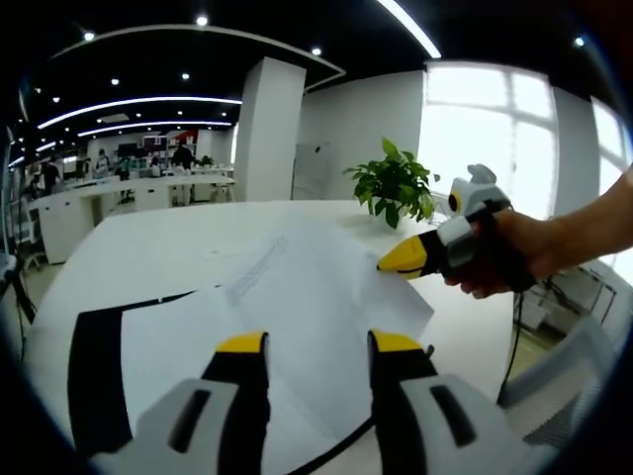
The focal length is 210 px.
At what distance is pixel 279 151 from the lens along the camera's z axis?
9.210ft

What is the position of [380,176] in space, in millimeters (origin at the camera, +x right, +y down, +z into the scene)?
(257, -255, 821)

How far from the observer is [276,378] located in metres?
0.18

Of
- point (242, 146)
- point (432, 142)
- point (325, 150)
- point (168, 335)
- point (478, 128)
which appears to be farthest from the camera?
point (325, 150)

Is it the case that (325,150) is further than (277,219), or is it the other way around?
(325,150)

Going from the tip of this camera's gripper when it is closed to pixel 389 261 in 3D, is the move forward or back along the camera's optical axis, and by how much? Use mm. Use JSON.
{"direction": "forward", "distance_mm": 75}

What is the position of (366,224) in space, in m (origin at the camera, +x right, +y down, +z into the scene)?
(0.209, -0.059, 0.899)

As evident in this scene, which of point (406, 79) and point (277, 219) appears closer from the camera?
point (277, 219)

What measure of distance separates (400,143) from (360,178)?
6.497 ft

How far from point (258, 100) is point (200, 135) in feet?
15.42

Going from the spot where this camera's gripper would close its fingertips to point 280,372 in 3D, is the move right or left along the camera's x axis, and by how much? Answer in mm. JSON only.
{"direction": "left", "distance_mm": 45}

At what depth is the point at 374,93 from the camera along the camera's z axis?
2.51 metres

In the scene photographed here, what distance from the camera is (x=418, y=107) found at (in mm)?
2052

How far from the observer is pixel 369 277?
0.20 metres

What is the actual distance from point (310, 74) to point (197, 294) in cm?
427.4

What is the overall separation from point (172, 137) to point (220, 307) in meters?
7.27

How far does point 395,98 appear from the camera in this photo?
2.27 meters

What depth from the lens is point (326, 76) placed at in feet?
9.93

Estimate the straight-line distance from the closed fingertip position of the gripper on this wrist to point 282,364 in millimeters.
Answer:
120

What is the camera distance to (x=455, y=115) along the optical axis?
1.73 metres

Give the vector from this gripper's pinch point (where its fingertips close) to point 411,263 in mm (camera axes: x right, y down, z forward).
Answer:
(84, -34, 65)

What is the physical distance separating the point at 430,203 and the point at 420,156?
5.767 ft

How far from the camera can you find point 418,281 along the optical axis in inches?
17.44

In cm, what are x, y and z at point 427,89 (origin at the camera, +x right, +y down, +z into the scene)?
(139.9, -189.9, 189.7)

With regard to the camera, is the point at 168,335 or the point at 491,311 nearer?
the point at 168,335

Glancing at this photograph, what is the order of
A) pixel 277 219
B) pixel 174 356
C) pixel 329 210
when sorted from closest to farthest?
pixel 174 356
pixel 277 219
pixel 329 210

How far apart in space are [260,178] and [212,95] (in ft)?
10.67
